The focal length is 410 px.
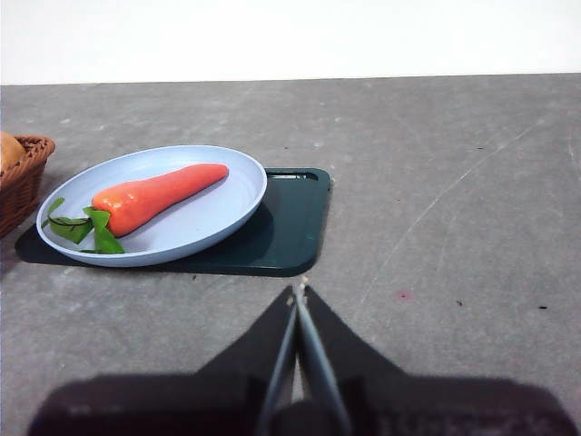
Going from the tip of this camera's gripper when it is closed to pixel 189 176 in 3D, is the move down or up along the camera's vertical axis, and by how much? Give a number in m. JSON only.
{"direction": "up", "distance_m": 0.069}

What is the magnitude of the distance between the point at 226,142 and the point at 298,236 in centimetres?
24.6

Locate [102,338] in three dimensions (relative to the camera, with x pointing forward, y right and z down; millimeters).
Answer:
(282, -134, 83)

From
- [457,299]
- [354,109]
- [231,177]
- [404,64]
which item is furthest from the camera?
[404,64]

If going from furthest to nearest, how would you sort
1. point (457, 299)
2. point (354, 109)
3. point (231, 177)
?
1. point (354, 109)
2. point (231, 177)
3. point (457, 299)

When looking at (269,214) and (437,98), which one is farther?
(437,98)

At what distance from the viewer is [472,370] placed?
0.801 ft

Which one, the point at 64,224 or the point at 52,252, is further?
the point at 52,252

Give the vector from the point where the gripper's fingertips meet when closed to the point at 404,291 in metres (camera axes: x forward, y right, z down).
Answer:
(0.178, 0.077, 0.025)

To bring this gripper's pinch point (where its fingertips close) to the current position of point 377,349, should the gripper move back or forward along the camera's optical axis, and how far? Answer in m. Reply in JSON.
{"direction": "forward", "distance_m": 0.138}

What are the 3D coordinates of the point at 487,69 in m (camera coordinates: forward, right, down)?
(0.709, 0.327, -0.254)

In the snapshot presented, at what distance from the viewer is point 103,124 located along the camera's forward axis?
633 mm

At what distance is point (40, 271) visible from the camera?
34.6cm

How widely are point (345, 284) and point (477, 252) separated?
0.11 meters

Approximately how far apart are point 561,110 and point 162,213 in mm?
536

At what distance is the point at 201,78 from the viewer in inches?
31.33

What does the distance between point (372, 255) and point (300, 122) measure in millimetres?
312

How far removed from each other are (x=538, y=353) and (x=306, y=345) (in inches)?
8.31

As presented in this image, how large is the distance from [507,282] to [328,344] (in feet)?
0.84

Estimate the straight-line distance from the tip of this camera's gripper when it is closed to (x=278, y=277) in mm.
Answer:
201

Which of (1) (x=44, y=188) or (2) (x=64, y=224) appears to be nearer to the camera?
(2) (x=64, y=224)

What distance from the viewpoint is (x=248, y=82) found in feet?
2.54

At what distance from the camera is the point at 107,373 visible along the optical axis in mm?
258

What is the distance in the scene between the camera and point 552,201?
1.254 ft

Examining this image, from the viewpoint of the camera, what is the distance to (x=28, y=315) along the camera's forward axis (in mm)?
304

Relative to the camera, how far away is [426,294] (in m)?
0.30

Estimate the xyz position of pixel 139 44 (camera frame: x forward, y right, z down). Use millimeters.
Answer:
(775, -298, -326)
